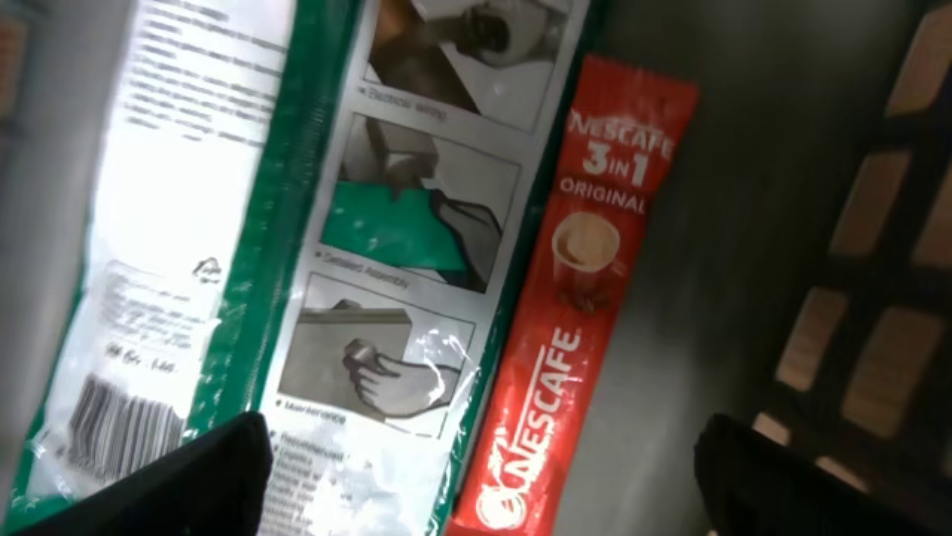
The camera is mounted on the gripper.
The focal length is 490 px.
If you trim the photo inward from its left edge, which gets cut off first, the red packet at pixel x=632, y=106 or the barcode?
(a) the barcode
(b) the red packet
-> a
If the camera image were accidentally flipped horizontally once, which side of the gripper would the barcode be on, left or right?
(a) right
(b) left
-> a
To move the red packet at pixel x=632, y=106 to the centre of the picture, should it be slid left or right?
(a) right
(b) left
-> b
